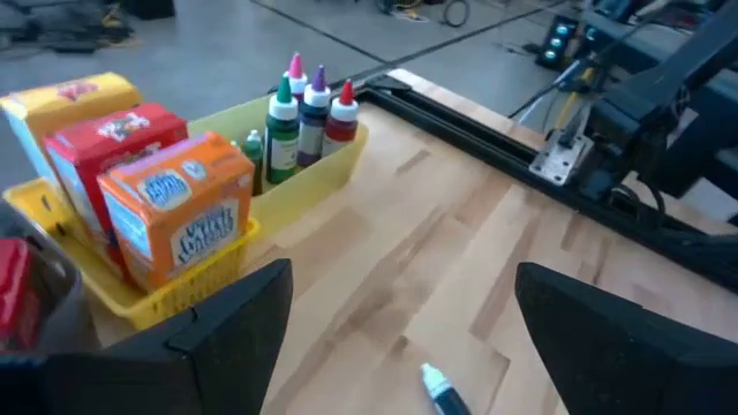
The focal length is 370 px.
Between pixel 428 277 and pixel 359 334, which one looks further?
pixel 428 277

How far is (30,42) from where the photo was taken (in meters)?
2.19

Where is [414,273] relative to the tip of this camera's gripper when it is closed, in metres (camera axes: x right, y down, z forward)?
(0.032, 0.043, 0.260)

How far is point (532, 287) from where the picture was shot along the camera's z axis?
3.88 inches

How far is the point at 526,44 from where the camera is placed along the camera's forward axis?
411.1 centimetres

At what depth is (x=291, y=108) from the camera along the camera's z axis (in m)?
0.37

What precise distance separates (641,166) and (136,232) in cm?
54.4

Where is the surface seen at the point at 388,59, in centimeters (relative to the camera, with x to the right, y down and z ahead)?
(12.9, -125.1, 307.3)

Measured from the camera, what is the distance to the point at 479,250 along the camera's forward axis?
1.351ft

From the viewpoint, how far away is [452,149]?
0.56m

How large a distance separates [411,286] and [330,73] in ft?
8.47

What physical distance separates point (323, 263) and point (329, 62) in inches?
107.03

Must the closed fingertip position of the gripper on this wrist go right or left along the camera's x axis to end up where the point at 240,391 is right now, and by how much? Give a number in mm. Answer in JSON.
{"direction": "left", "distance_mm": 37}

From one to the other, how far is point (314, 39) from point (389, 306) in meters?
3.17

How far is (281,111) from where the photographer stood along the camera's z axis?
36.7 cm

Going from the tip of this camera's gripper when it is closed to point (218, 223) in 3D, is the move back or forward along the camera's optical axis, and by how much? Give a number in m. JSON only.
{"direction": "forward", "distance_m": 0.138}

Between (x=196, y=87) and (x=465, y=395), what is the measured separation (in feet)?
7.77

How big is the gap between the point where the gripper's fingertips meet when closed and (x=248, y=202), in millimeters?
182

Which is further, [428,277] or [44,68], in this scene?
[44,68]

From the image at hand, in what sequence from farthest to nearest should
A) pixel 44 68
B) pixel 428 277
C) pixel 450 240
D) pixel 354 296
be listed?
pixel 44 68 > pixel 450 240 > pixel 428 277 > pixel 354 296

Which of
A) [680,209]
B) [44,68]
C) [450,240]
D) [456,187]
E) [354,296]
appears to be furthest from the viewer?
[44,68]

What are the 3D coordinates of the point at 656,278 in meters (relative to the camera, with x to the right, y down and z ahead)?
(0.337, 0.080, 0.437)

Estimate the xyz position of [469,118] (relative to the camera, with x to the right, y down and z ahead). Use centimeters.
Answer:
(15.9, -15.2, 60.9)

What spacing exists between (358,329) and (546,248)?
0.837 ft

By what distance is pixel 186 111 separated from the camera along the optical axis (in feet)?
6.49

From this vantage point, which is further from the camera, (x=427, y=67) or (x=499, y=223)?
(x=427, y=67)

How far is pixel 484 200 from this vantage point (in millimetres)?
484
